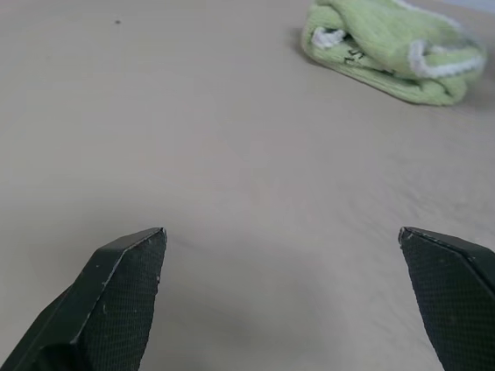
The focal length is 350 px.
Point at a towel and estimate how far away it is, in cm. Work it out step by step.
Pixel: (401, 48)
Edges: (308, 15), (476, 78)
Size in the image = sqrt((476 - 308)^2 + (78 - 15)^2) = 179 px
Actual size ≈ 15.0 cm
Distance = focal length * actual size / size in the image = 350 * 15.0 / 179 = 29.3 cm
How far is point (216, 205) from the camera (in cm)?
19.0
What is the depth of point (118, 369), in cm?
6.9
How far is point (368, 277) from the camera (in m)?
0.170
